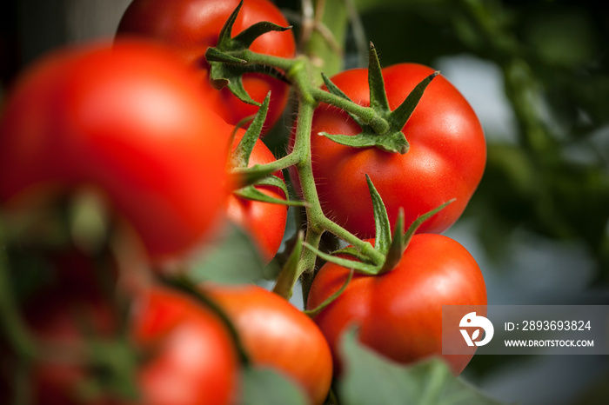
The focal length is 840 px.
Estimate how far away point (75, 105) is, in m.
0.217
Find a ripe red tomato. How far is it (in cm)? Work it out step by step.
Pixel: (401, 300)
Edges: (316, 322), (483, 279)
Span in pixels = sqrt((483 - 316)**2 + (322 - 279)**2) = 172 px
Physical span ~ 6.7 cm
Depth = focal length * physical span / span in pixels = 840 * 6.7 / 172 = 32.7 cm
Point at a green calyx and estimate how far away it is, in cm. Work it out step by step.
Pixel: (381, 241)
Edges: (341, 265), (452, 199)
Span in pixels = sqrt((452 - 341)**2 + (265 - 199)**2) = 129 px
Physical span ~ 5.2 cm
Depth = focal length * physical span / span in pixels = 840 * 5.2 / 129 = 33.9 cm
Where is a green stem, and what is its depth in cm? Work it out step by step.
Pixel: (353, 109)
Edges: (312, 89), (388, 127)
Span in pixels = sqrt((388 - 312)**2 + (127 - 89)**2) = 85 px
Physical span ~ 3.7 cm
Depth = focal length * physical span / span in pixels = 840 * 3.7 / 85 = 36.6 cm
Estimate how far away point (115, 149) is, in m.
0.216
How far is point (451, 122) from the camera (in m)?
0.388
